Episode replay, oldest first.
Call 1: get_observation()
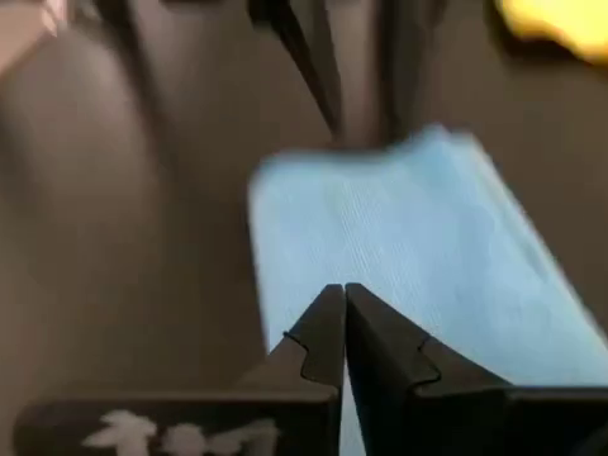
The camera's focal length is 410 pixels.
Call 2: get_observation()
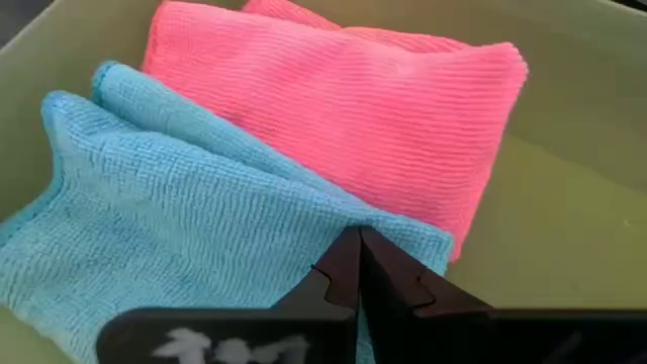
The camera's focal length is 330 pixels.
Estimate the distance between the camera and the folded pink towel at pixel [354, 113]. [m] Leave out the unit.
0.118
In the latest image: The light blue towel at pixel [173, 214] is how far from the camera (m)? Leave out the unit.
0.111
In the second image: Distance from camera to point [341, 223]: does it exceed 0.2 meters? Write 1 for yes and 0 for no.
0
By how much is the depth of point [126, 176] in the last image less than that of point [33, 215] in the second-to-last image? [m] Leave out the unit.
0.110
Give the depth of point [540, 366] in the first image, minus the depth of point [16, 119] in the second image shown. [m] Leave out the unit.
0.027
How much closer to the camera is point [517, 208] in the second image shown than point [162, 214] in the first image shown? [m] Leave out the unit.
0.059
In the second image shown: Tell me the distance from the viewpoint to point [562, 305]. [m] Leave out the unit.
0.136
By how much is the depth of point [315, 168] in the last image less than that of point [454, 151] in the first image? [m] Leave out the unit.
0.093
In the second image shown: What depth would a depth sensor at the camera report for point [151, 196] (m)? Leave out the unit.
0.109
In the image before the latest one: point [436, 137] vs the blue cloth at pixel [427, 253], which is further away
point [436, 137]
